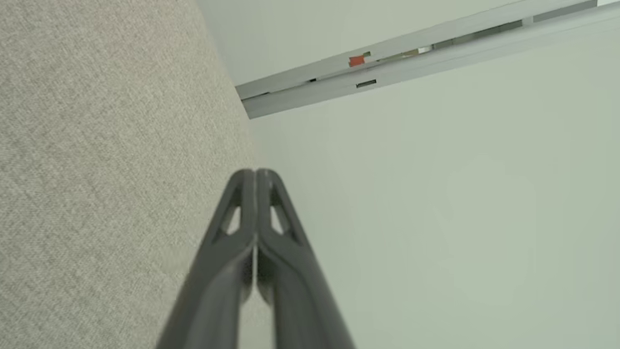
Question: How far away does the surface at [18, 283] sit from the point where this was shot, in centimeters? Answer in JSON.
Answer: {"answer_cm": 14.0}

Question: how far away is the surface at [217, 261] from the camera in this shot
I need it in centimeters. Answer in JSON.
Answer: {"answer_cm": 7.0}

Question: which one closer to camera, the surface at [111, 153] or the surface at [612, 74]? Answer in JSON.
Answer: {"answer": "surface at [111, 153]"}

